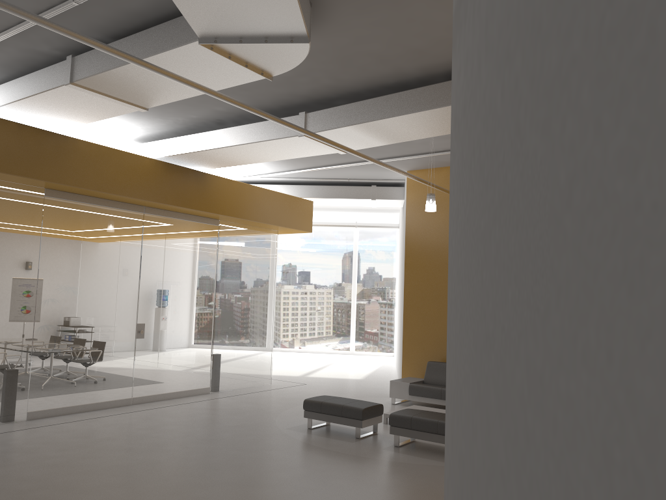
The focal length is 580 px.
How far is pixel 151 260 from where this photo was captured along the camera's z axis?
9822 mm

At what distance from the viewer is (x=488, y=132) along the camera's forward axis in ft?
7.41

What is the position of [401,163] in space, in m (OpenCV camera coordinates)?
(1.32, -1.67, 11.12)

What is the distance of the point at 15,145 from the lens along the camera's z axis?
7.51 metres

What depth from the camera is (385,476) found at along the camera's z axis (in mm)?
6074

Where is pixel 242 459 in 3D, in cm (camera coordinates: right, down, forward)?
(-102, 236, 649)

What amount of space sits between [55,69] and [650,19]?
22.9 feet

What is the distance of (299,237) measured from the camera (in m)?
20.1

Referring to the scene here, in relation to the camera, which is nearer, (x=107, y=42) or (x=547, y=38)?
(x=547, y=38)

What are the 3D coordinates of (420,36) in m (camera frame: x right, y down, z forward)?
(0.88, -2.15, 5.82)

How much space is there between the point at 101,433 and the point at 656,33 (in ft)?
26.0

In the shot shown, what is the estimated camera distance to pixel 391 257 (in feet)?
64.7

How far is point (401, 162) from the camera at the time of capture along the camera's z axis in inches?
436

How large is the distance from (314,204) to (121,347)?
239 inches

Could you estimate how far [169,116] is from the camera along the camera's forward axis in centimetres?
875

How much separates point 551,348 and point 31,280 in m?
8.30

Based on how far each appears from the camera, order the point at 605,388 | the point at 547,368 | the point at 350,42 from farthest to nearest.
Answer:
the point at 350,42 > the point at 547,368 > the point at 605,388

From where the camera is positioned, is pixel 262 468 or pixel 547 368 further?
pixel 262 468

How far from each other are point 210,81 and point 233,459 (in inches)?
164

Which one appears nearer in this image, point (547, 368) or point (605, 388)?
point (605, 388)

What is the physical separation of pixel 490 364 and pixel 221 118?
7.41 meters

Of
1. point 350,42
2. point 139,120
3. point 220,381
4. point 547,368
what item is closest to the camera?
point 547,368

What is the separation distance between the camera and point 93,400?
889 centimetres
